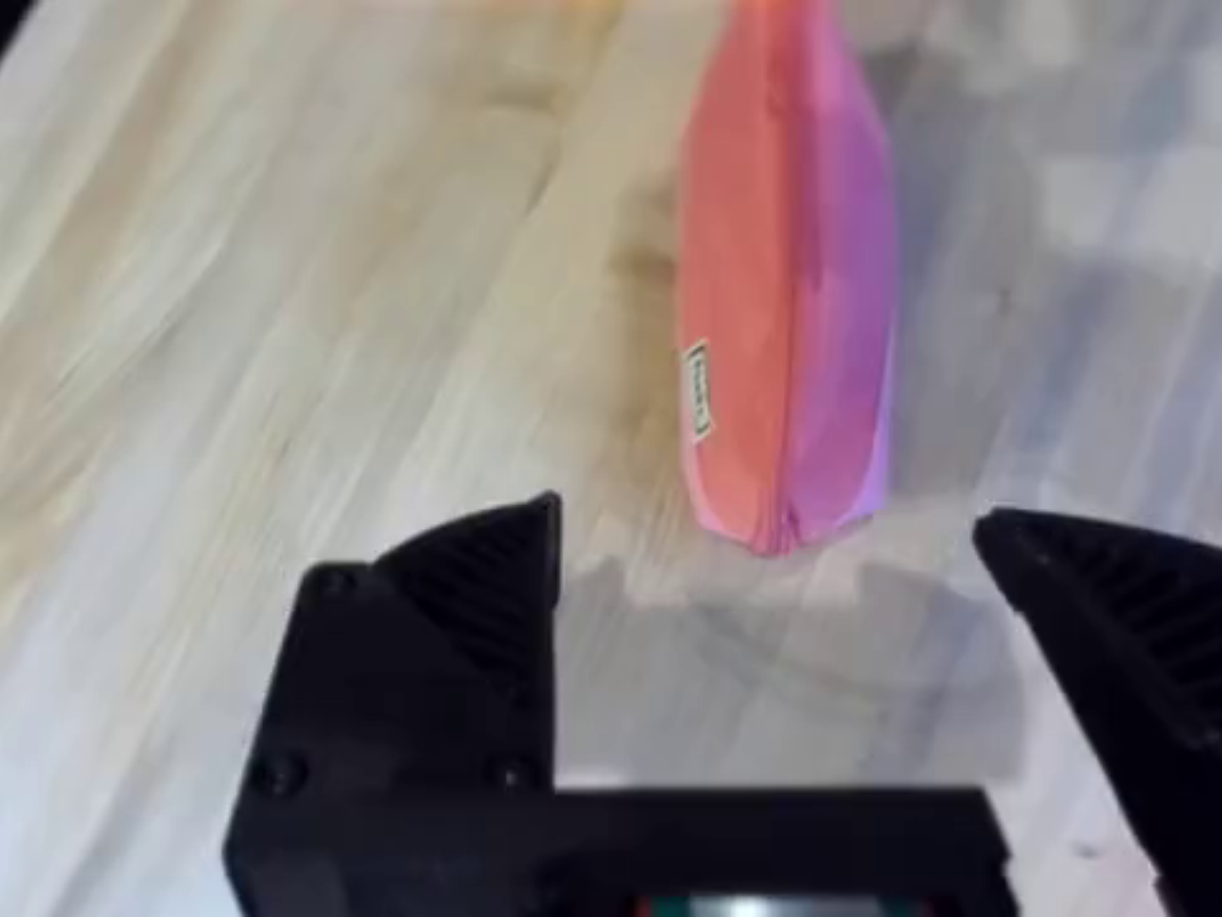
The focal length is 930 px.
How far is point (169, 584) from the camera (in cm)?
42.4
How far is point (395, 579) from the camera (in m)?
0.164
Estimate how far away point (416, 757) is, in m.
0.124
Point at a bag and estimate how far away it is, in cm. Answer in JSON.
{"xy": [787, 304], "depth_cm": 32.0}
